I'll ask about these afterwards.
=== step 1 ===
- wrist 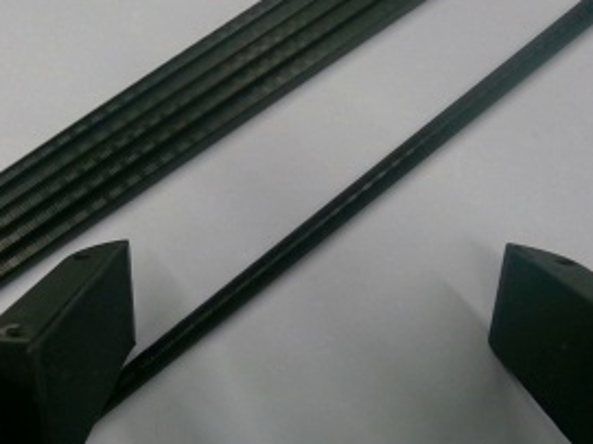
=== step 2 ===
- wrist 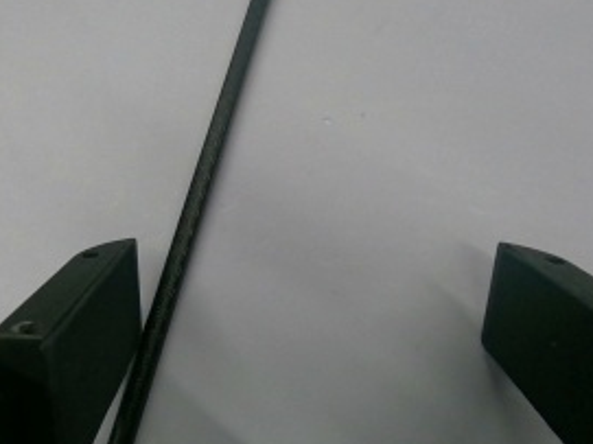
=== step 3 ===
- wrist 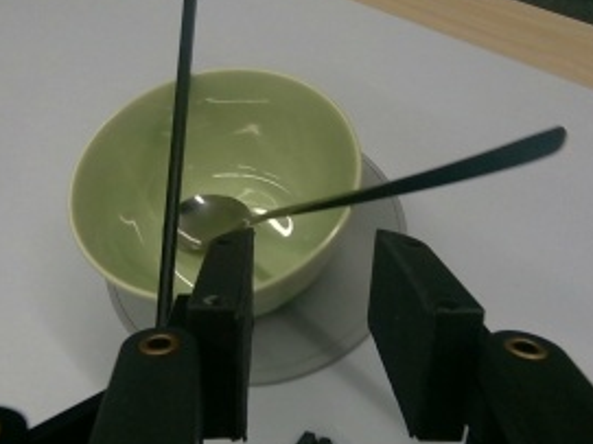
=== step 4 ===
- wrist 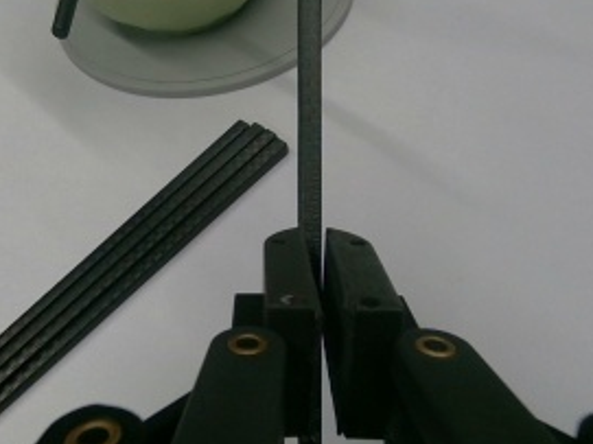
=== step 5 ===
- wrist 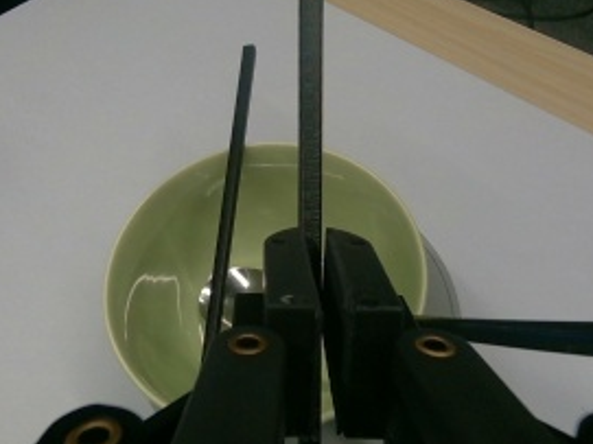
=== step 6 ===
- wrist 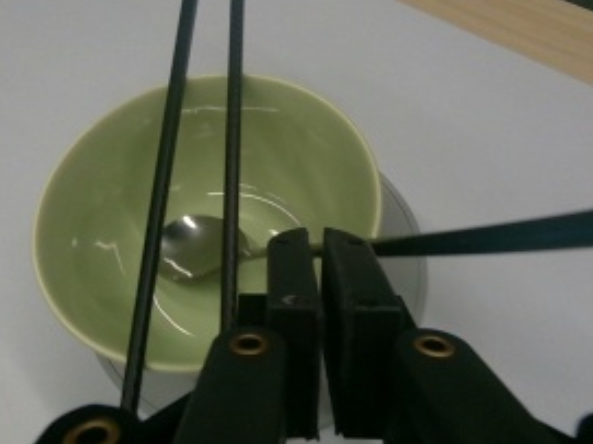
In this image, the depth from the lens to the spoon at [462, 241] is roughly 0.126 metres.
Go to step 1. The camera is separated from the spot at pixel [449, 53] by 0.143 metres.
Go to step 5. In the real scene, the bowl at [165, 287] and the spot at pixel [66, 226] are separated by 0.104 metres, point to point.
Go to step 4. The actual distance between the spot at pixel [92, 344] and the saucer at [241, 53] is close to 0.145 metres.
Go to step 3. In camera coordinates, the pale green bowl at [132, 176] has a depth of 0.229 metres.
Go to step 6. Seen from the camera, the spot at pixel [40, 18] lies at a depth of 0.335 metres.
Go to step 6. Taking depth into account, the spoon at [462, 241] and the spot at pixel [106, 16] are 0.313 metres apart.
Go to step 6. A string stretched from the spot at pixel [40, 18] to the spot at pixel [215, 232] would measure 0.247 metres.
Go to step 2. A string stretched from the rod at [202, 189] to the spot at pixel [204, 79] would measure 0.035 metres.
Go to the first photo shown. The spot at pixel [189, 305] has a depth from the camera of 0.106 metres.
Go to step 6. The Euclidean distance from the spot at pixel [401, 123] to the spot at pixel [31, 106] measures 0.226 metres.
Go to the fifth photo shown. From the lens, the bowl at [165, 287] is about 0.214 metres away.
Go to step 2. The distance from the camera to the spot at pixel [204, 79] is 0.134 metres.
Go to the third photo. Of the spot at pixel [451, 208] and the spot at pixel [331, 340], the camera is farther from the spot at pixel [451, 208].
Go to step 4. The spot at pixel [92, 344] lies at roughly 0.160 metres from the camera.
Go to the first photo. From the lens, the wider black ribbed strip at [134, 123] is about 0.123 metres away.
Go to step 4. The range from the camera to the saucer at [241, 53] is 0.225 metres.
